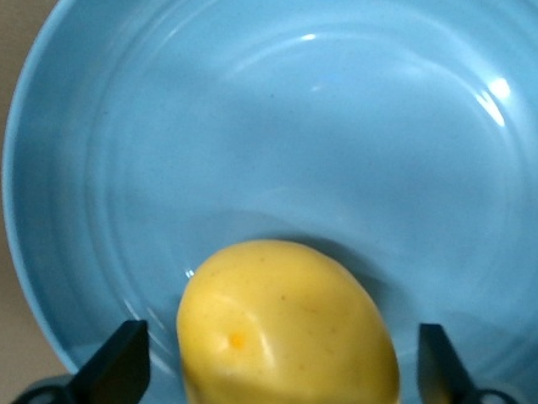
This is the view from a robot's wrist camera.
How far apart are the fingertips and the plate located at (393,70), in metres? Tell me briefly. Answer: I estimate 0.096 metres.
